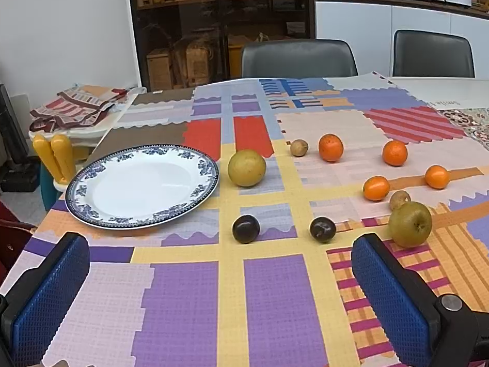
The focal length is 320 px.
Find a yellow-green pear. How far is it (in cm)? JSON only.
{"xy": [246, 167], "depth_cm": 39.9}
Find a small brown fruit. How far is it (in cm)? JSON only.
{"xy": [299, 147], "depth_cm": 46.9}
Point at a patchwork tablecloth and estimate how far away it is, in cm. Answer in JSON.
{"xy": [193, 311], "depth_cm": 25.0}
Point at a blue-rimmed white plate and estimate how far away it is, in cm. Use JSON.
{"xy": [193, 179], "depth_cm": 43.1}
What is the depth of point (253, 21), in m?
1.424
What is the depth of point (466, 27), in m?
1.216
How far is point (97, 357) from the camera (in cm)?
20.5
